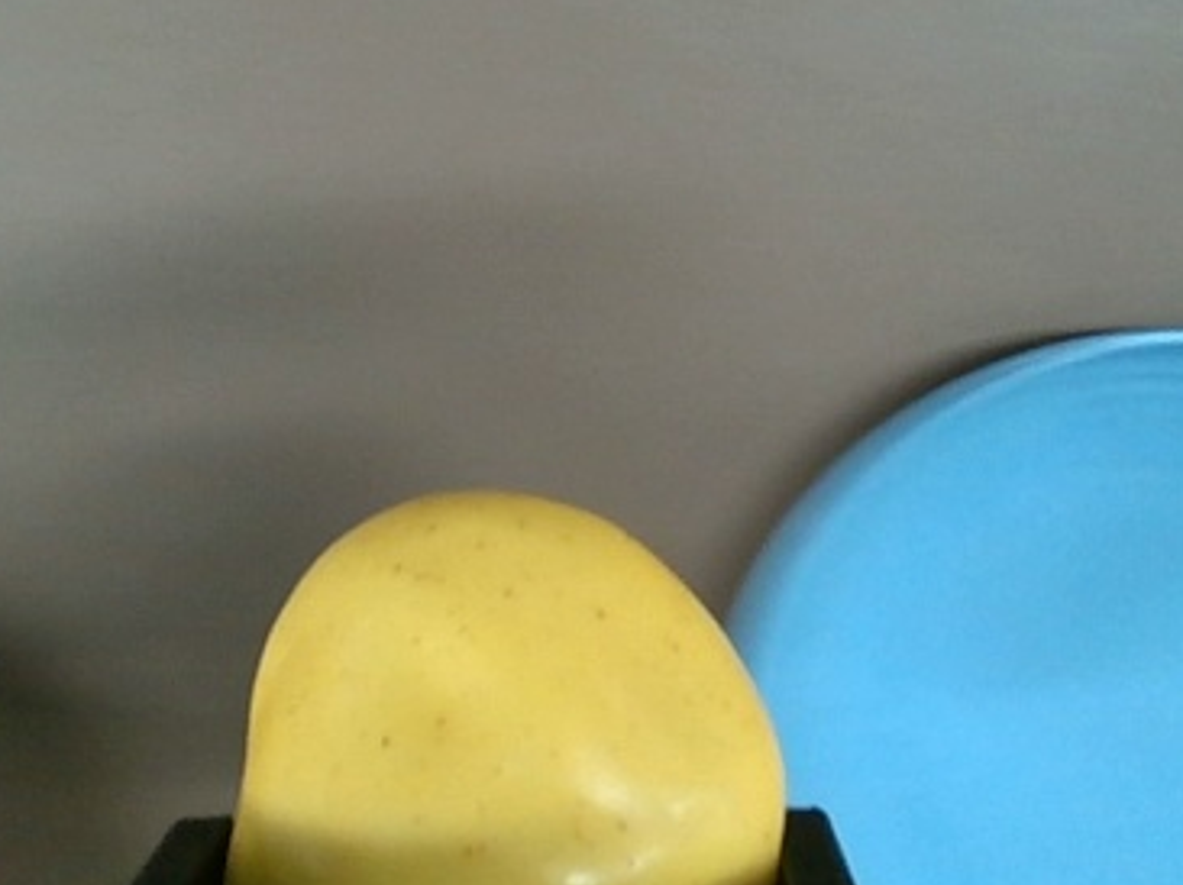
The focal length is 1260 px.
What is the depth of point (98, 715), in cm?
33.8
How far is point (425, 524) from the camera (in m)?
0.156
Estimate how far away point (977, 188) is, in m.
0.287
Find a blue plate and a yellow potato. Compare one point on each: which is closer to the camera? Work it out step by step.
Blue plate: at (1174, 666), depth ≈ 30.5 cm
Yellow potato: at (505, 834), depth ≈ 13.3 cm
Comparison: 13.3 < 30.5
Closer to the camera: yellow potato
